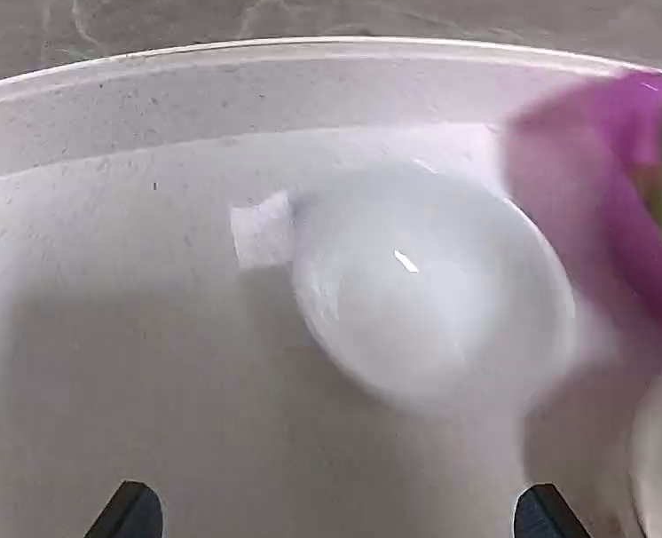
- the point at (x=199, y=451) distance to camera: 20.5 centimetres.
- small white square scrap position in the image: (x=263, y=231)
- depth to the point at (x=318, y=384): 22.9 centimetres.
